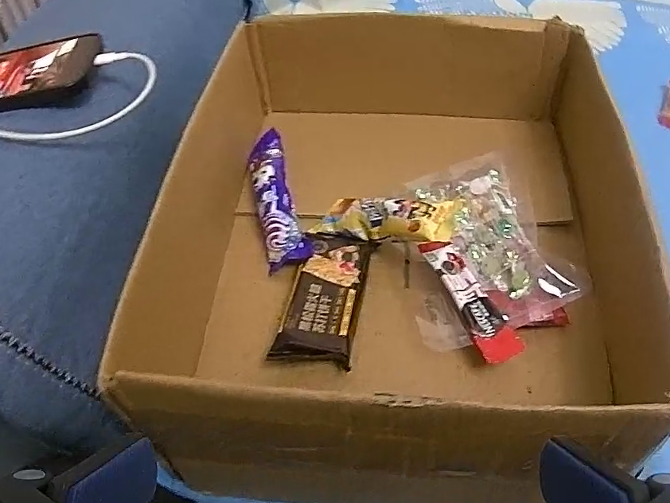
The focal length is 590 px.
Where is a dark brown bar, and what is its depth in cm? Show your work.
Pixel: (321, 310)
Edge pixels: (291, 295), (359, 307)
Apparent span = √((359 - 291)² + (307 - 295)²) = 69 px
Real span ≈ 4.5 cm
Distance from the camera = focal length · real span / apparent span = 590 · 4.5 / 69 = 38.5 cm
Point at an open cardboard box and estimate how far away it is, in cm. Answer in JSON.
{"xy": [384, 434], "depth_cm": 26.7}
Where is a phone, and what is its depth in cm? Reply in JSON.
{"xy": [6, 79], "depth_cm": 36.0}
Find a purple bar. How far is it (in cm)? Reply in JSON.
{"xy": [277, 200], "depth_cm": 43.4}
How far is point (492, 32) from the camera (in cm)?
44.1
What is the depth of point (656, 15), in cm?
65.1
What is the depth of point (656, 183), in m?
0.489
